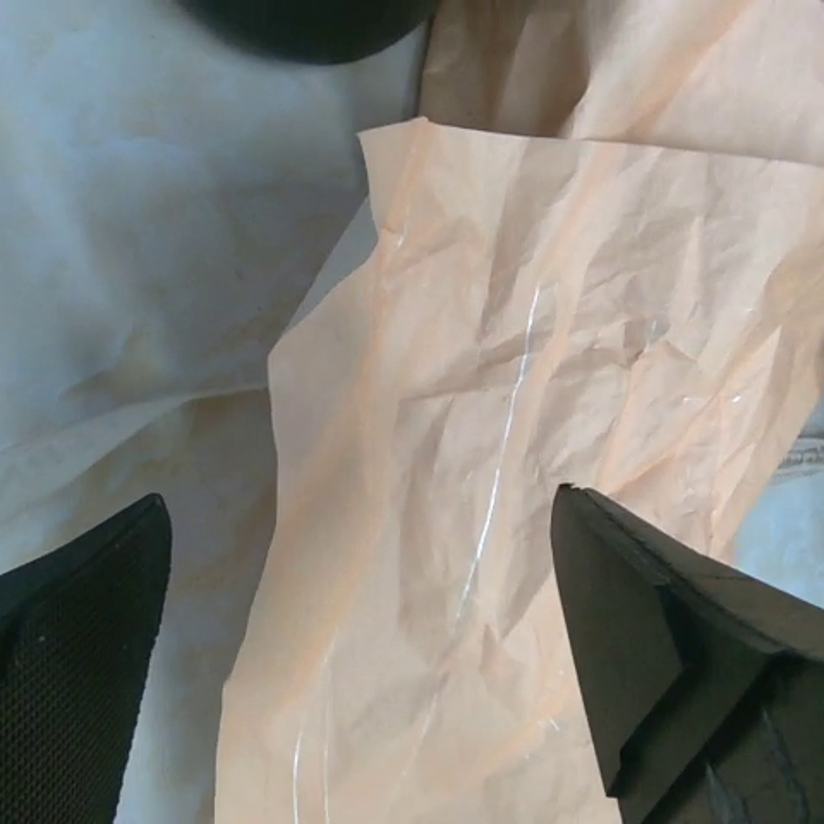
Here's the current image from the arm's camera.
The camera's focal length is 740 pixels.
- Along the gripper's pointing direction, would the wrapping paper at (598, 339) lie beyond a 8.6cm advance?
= no
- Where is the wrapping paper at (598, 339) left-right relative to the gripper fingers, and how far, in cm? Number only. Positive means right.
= +5.6
